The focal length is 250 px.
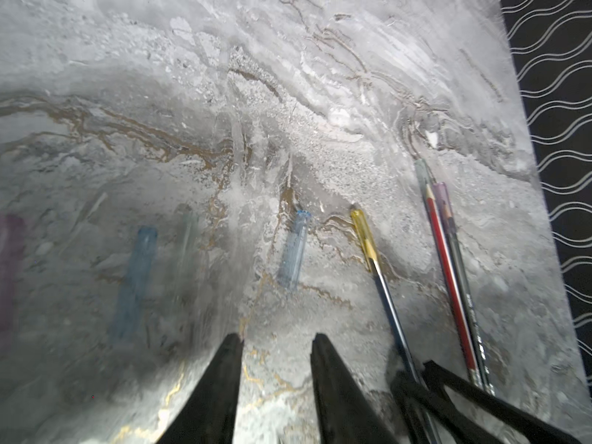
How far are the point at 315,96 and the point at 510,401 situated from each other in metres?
0.339

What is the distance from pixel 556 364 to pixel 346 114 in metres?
0.409

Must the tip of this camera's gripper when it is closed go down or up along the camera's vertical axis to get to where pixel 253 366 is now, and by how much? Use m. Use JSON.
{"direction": "down", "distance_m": 0.027}

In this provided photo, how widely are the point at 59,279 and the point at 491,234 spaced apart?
1.263ft

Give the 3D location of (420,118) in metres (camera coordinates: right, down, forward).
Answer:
(0.127, -0.100, 0.260)

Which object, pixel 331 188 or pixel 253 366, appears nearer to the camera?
pixel 253 366

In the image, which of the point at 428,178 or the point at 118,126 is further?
the point at 428,178

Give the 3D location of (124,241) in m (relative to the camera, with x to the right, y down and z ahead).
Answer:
(-0.080, 0.008, 0.110)

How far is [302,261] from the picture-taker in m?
0.161

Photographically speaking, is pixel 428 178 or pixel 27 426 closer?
pixel 27 426

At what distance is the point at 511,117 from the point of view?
39.6cm

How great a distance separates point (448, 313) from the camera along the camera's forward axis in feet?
0.789

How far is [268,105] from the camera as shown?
0.530 ft

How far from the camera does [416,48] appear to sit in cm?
27.5

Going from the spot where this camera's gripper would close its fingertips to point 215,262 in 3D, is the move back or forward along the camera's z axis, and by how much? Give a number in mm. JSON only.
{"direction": "forward", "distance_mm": 34}

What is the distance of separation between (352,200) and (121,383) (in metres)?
0.167

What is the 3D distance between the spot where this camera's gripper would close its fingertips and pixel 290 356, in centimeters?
5.9

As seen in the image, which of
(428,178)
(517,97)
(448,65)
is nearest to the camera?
(428,178)

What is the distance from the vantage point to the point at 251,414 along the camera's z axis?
0.133 m

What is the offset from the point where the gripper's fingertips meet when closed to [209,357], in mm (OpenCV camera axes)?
(-37, 17, 28)

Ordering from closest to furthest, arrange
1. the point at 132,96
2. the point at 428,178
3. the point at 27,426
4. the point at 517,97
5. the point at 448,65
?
the point at 27,426 → the point at 132,96 → the point at 428,178 → the point at 448,65 → the point at 517,97

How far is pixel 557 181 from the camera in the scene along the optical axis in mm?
447

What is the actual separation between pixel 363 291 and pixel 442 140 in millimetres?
191

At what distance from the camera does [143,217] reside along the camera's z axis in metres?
0.115

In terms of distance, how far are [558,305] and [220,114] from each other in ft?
1.648

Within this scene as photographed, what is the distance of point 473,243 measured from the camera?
28.2 cm

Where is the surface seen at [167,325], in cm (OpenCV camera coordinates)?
(-6.1, 4.6, 11.6)
